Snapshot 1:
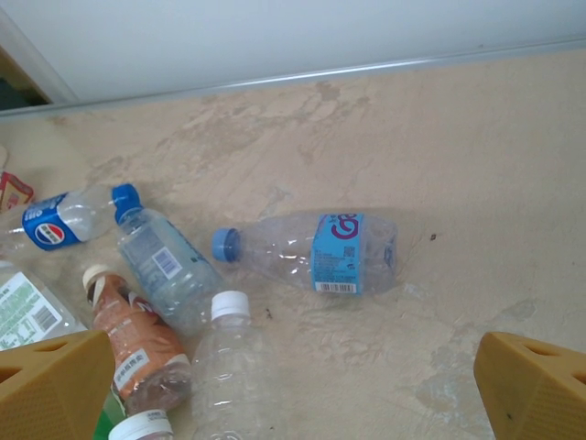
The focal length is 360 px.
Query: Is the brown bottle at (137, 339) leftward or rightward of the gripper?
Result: The brown bottle at (137, 339)? left.
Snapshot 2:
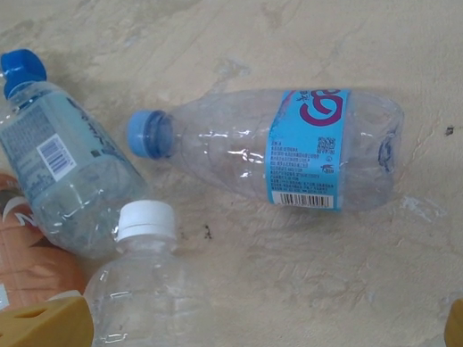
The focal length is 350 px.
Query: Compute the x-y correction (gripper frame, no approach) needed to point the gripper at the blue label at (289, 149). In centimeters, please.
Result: Move 1.0cm right and 1.1cm up to align with the blue label at (289, 149).
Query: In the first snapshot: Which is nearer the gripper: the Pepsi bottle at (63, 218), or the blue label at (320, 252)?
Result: That would be the blue label.
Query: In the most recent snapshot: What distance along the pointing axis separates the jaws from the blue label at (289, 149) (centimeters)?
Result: About 9.6cm along the axis.
